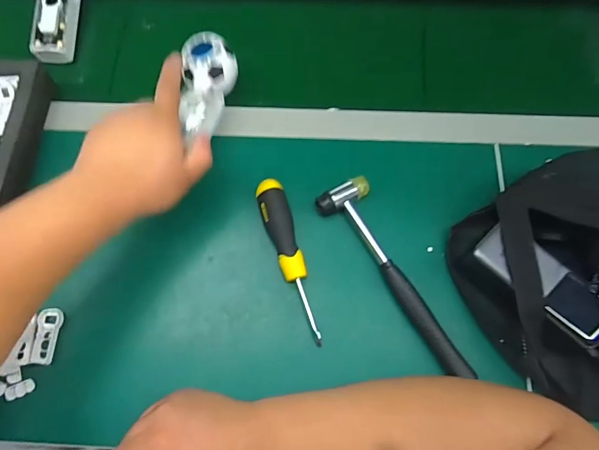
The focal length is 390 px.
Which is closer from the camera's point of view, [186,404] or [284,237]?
[186,404]

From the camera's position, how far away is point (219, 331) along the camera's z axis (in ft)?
1.338

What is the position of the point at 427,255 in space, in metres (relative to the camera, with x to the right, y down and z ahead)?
(0.137, 0.034, 0.440)

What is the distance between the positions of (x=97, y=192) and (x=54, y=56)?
308 mm

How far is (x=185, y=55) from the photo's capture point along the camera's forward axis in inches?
17.54

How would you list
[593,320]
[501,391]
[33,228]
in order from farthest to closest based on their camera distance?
[593,320] → [501,391] → [33,228]

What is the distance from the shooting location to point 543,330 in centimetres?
37.9

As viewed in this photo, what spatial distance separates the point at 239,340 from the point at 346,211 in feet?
0.594

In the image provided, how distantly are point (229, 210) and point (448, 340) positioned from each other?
0.268 m

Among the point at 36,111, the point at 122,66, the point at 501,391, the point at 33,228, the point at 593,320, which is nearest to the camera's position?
the point at 33,228

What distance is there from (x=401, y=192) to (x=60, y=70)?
46.7 centimetres

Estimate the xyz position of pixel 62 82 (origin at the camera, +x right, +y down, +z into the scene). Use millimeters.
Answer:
(-320, -189, 516)

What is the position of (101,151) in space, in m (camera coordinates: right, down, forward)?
(-0.162, -0.059, 0.312)

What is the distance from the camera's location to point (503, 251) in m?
0.393

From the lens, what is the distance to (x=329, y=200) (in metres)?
0.434

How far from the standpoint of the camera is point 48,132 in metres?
0.462

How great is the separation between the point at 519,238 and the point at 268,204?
246mm

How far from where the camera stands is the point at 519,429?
295mm

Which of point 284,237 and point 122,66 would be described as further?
point 122,66

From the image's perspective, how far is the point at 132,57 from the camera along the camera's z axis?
1.810 feet

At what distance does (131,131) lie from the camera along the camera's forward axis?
32.6cm

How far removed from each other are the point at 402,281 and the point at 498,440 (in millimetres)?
160

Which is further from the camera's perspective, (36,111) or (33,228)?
(36,111)
